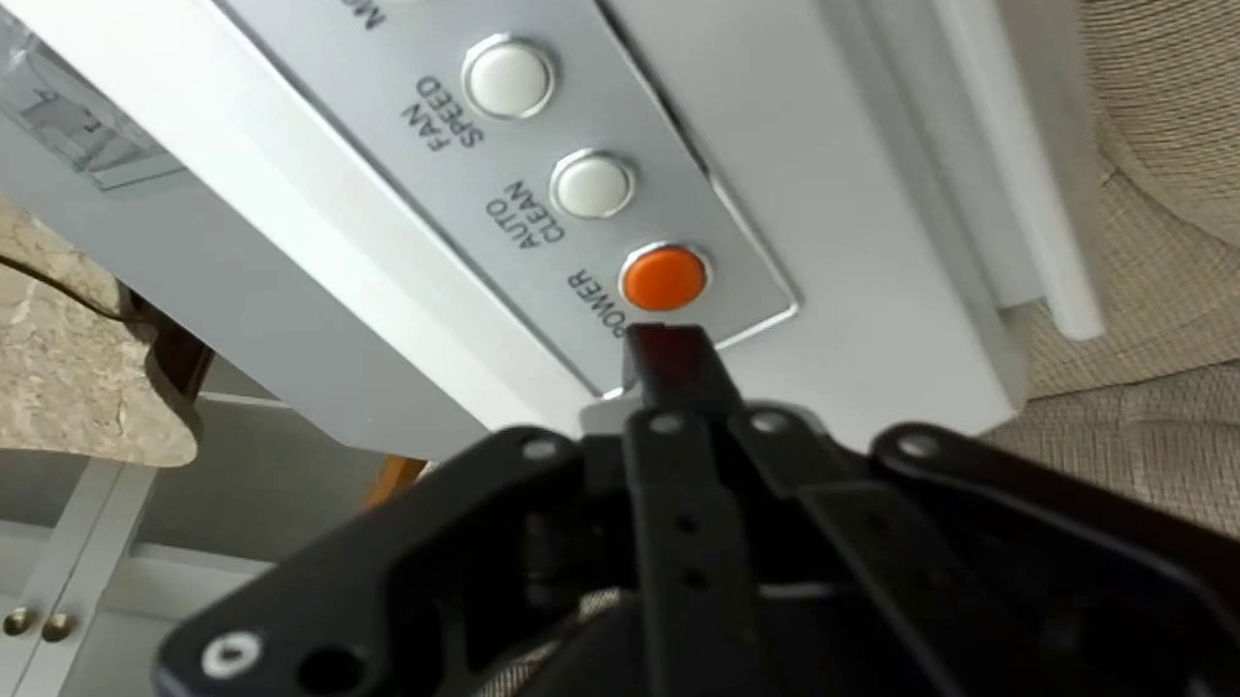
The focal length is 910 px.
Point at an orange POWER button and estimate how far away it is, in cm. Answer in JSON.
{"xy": [663, 279], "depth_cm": 16.9}
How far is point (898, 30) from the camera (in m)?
0.150
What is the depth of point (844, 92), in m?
0.147
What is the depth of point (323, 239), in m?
0.163
